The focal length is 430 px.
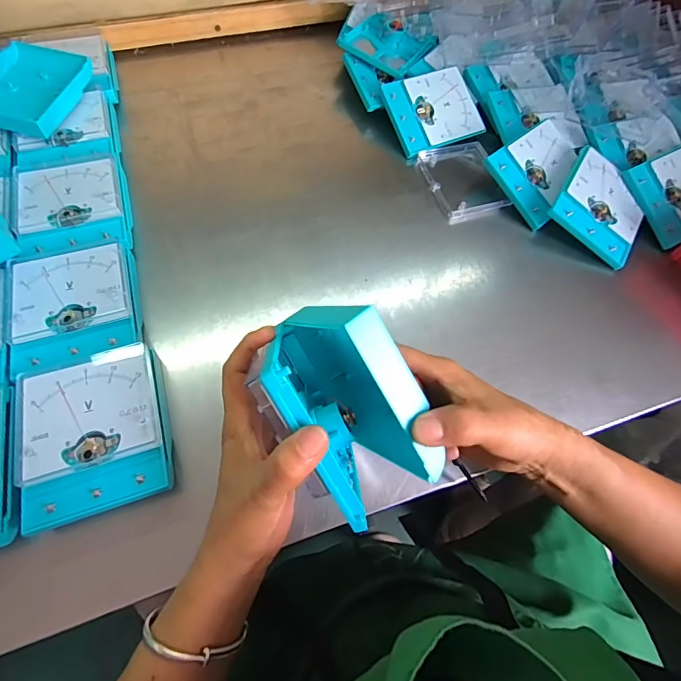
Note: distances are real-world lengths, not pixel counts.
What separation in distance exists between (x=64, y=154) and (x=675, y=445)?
117.2 centimetres

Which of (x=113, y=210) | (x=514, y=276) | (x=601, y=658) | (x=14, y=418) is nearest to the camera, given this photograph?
(x=601, y=658)

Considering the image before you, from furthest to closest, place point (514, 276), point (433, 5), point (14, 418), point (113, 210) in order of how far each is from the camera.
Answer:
point (433, 5) → point (514, 276) → point (113, 210) → point (14, 418)

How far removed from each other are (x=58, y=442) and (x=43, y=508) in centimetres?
4.3

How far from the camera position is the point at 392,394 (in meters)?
0.257

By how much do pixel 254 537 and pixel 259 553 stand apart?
0.62 inches

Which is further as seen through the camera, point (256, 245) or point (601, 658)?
point (256, 245)

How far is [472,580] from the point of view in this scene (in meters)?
0.470

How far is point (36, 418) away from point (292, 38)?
23.20 inches

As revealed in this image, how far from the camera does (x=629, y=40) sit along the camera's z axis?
0.555 m

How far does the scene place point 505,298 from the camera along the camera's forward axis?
0.445 m

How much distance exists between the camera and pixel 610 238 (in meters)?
0.467

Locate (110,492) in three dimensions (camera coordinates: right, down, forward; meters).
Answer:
(-0.167, 0.107, 0.317)

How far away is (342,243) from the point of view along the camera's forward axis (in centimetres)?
44.9

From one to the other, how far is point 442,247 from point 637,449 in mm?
798

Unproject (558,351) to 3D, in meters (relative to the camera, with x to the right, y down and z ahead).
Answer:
(0.215, 0.006, 0.446)

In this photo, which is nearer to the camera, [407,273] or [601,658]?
[601,658]

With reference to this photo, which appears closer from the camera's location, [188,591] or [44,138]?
[188,591]

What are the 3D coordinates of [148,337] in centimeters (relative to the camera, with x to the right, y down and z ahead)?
(-17.8, -0.5, 38.8)

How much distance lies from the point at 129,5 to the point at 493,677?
746mm

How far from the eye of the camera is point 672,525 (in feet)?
1.021

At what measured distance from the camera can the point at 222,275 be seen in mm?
423

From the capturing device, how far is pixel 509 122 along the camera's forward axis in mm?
506
